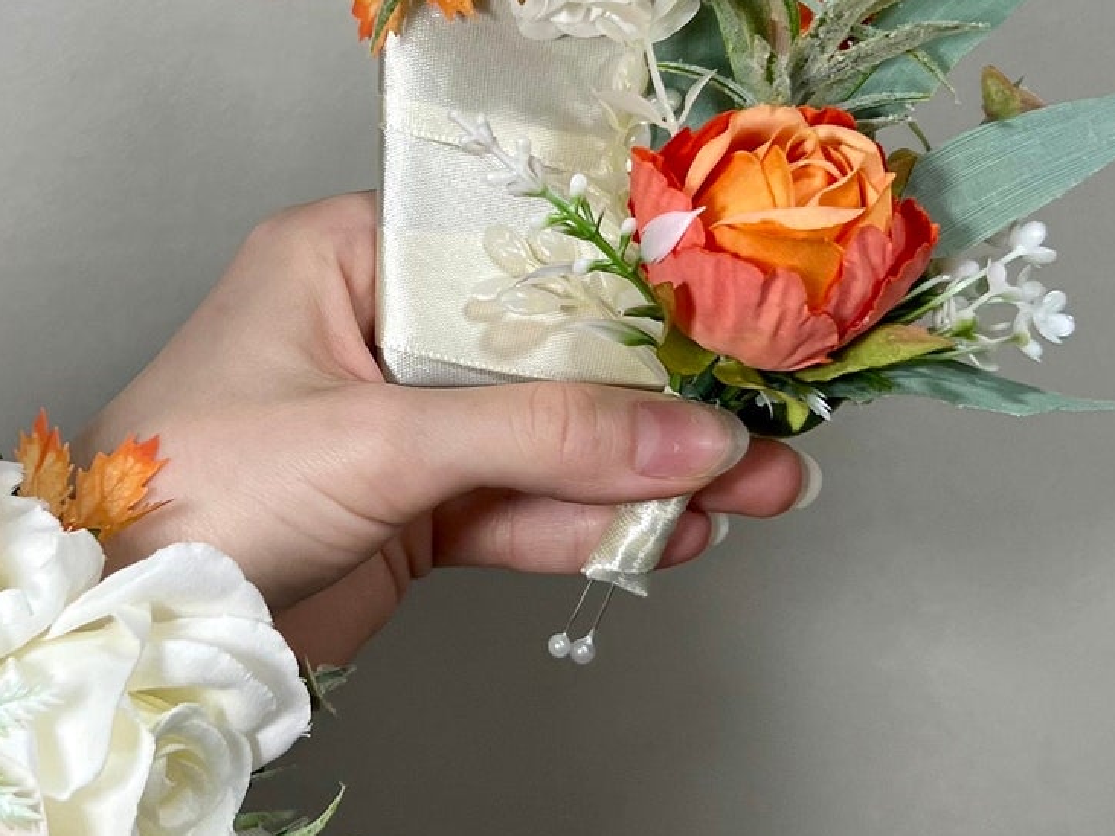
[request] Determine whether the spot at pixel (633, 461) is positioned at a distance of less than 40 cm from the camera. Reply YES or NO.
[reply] NO
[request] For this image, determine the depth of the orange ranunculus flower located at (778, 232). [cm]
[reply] Approximately 46 cm.
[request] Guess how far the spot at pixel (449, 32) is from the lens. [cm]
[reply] Close to 53 cm.
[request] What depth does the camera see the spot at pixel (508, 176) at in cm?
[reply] 51 cm, roughly.
